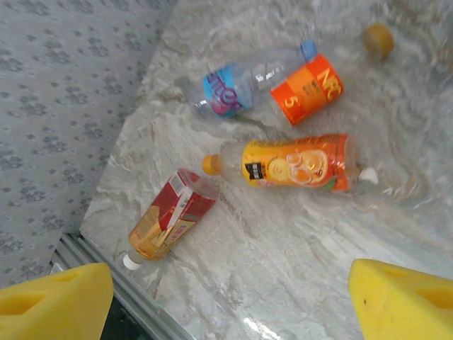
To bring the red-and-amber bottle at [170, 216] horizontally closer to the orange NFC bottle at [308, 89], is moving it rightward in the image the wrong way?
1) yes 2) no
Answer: 2) no
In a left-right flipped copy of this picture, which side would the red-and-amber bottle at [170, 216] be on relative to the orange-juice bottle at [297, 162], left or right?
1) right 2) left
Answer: 1) right
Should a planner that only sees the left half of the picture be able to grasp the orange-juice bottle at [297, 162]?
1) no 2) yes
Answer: 1) no
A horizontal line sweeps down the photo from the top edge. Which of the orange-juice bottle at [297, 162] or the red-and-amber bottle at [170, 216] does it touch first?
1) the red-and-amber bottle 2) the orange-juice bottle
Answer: 2) the orange-juice bottle
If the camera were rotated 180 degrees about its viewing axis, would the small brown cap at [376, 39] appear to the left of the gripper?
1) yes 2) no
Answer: 1) yes
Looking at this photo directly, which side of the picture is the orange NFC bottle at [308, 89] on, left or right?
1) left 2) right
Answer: 2) right
